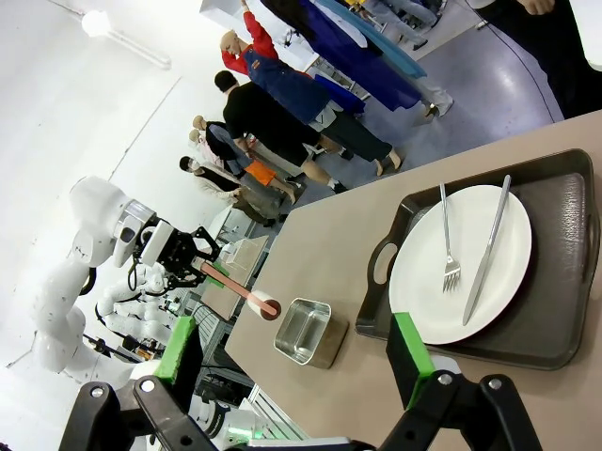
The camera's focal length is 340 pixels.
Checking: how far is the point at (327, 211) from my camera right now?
102.6 cm
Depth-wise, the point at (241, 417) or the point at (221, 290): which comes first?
the point at (241, 417)
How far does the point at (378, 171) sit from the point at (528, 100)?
139.5 cm
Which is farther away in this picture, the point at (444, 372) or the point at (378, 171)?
the point at (378, 171)
